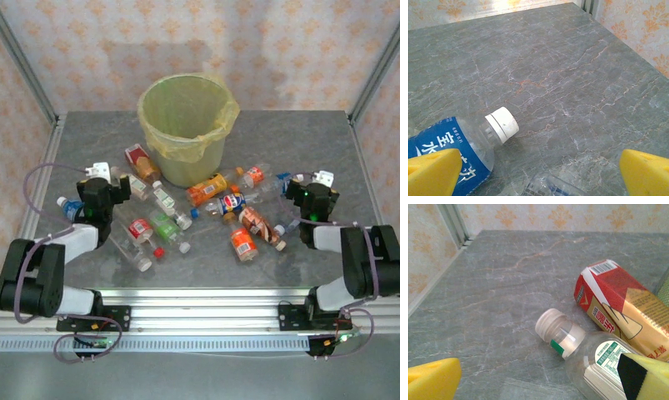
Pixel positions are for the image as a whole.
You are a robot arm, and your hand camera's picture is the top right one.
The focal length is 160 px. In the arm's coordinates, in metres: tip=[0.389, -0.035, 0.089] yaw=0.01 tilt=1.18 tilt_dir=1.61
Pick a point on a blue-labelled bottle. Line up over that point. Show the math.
Blue-labelled bottle: pixel (469, 147)
Going straight down, the gripper lands at: (544, 177)
Error right in the image ~ -0.055 m
Error up in the image ~ 0.015 m
Image right, in the arm's axes = (cos(yaw), sin(yaw)) = (cos(0.01), sin(0.01)) = (1.000, 0.010)
Image up, in the arm's axes = (-sin(yaw), cos(yaw)) = (-0.010, 1.000)
Move = error right * image right + error up * image up = -0.055 * (1.000, 0.010) + 0.015 * (-0.010, 1.000) = (-0.055, 0.014) m
New position = tip + move = (0.389, -0.035) + (-0.055, 0.014) = (0.334, -0.021) m
Length of the move = sqrt((-0.055)**2 + 0.014**2) = 0.057 m
Lined up before moving (within 0.02 m)? 0.057 >= 0.02, so no
